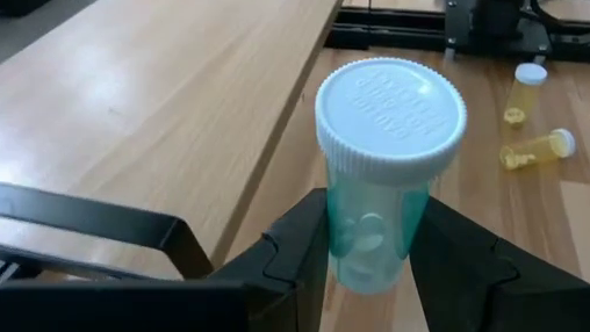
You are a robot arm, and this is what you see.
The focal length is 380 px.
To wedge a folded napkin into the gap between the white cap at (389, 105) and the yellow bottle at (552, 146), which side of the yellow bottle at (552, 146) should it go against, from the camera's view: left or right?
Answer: left
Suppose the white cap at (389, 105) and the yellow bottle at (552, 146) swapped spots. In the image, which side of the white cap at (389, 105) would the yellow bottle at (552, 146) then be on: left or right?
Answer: left
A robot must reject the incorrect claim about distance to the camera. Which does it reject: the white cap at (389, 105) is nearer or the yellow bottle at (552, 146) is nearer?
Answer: the yellow bottle is nearer
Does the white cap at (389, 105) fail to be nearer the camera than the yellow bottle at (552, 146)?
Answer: no
